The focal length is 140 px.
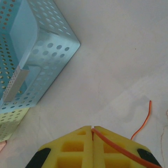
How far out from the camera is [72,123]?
0.240 m

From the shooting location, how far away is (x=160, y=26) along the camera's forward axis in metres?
0.144

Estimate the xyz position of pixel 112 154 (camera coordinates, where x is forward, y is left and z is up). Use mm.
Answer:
(59, -13, -31)

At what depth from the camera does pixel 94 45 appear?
20.8 centimetres

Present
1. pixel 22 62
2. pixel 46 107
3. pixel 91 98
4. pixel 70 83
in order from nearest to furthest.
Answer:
pixel 22 62, pixel 91 98, pixel 70 83, pixel 46 107

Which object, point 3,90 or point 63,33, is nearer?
point 63,33

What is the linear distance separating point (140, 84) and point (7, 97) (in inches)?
7.94

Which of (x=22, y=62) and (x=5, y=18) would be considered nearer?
(x=22, y=62)

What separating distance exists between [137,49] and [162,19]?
40 mm

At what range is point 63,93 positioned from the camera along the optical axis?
0.259m

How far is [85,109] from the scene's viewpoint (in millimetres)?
219

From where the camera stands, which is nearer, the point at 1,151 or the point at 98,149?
the point at 98,149

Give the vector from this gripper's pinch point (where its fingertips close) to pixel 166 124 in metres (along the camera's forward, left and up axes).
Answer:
(0.045, -0.080, -0.009)

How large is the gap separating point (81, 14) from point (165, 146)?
222mm

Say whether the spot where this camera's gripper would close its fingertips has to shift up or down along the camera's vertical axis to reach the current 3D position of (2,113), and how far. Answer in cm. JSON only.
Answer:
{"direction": "down", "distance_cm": 2.4}

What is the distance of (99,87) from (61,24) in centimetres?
11.7

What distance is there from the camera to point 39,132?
1.038 ft

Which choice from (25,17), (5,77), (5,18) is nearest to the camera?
(5,77)

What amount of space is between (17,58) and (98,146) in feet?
1.270

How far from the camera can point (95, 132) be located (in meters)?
0.080

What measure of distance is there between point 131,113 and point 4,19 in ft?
1.397

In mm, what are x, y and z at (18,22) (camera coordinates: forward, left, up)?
(391, 183, 173)

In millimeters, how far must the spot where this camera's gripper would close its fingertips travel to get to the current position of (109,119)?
99

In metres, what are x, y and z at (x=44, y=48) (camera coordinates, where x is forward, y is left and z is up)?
(0.188, 0.052, 0.048)

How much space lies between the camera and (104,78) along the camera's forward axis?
19.4 centimetres

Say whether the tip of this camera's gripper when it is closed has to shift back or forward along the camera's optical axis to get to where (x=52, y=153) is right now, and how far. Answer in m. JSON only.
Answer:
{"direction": "back", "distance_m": 0.032}

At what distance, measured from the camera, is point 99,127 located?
8.9cm
